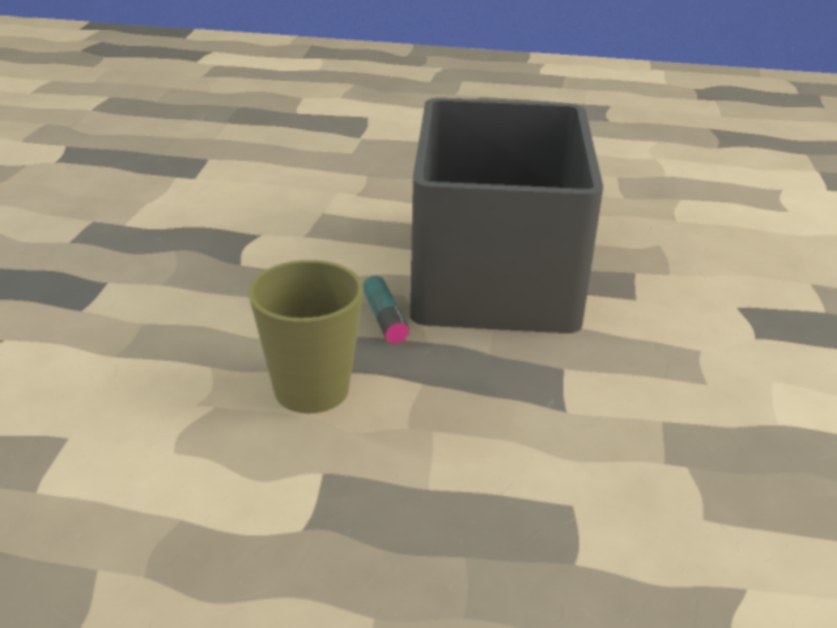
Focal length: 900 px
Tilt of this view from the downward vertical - 56°
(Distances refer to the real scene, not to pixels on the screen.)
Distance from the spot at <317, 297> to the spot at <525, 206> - 0.150 metres
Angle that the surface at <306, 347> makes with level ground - 82°
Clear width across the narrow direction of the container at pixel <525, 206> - 0.114 metres
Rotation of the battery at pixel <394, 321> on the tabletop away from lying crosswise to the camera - 73°
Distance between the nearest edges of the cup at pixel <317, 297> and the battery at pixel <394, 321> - 0.042 metres
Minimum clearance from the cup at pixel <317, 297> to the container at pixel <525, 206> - 0.069 metres
